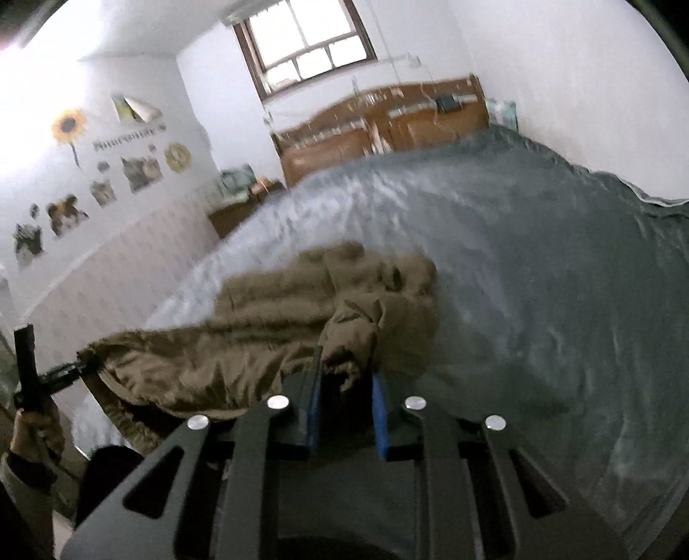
Compared to the spot at [475, 261], how much farther from the lens is the spot at [285, 78]?
A) 2.1 ft
B) 8.5 ft
C) 4.2 ft
-> C)
Does the spot at [336, 184] lie farther from the camera than the spot at [237, 203]?
A) Yes
B) No
-> B)
Which of these two is further from the camera: the spot at [361, 200], the spot at [272, 221]?
A) the spot at [361, 200]
B) the spot at [272, 221]
-> B)
distance from camera to the spot at [394, 496]?
A) 0.3 ft
B) 0.6 ft
-> B)
What's the length of the vector from the spot at [336, 184] to the spot at [272, 221]?
A) 2.4 ft
B) 3.8 ft
C) 1.6 ft
-> C)
